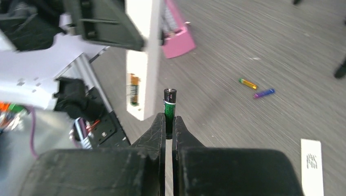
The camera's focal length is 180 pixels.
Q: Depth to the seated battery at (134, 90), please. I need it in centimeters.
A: About 21.0 cm
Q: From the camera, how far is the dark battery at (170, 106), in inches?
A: About 5.4 in
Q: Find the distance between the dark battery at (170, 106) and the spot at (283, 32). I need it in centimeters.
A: About 43.1 cm
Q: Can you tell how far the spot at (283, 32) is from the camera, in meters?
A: About 0.427 m
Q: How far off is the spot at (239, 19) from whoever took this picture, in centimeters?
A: About 49.1 cm
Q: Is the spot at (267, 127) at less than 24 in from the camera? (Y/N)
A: Y
